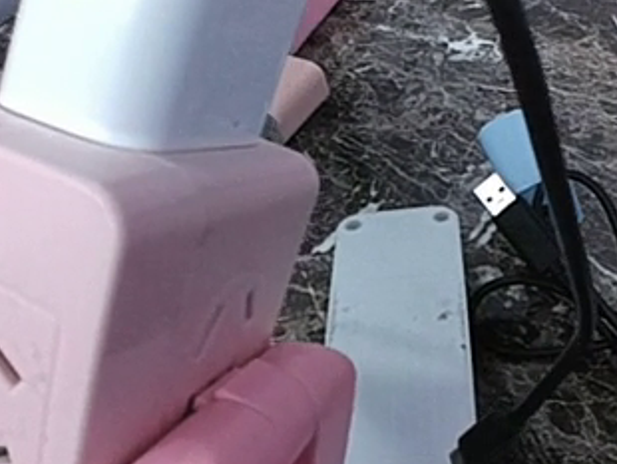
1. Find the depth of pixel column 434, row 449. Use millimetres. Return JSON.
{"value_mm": 193}
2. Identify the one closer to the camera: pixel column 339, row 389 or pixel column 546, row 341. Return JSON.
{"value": "pixel column 339, row 389"}
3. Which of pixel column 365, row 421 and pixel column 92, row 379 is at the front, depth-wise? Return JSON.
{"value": "pixel column 92, row 379"}
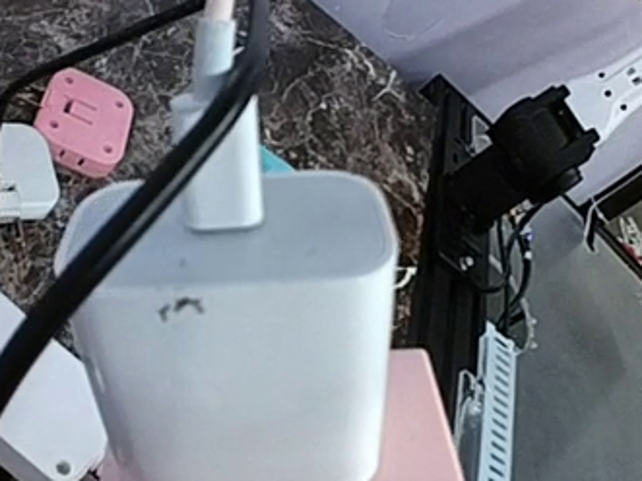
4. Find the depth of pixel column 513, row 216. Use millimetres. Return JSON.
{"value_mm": 679}
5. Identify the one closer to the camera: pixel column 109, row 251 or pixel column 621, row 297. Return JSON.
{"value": "pixel column 109, row 251"}
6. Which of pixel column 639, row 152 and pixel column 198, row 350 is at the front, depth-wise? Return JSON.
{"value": "pixel column 198, row 350"}
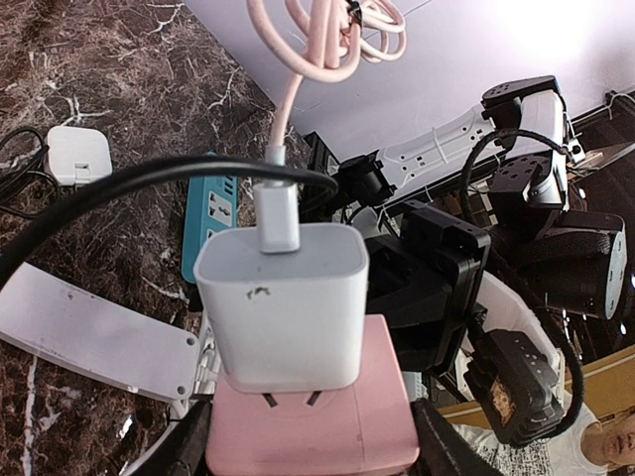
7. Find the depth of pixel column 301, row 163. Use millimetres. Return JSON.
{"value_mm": 650}
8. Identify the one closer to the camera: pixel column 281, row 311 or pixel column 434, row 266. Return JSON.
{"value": "pixel column 281, row 311"}
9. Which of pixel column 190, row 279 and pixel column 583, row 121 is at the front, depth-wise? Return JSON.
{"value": "pixel column 190, row 279"}
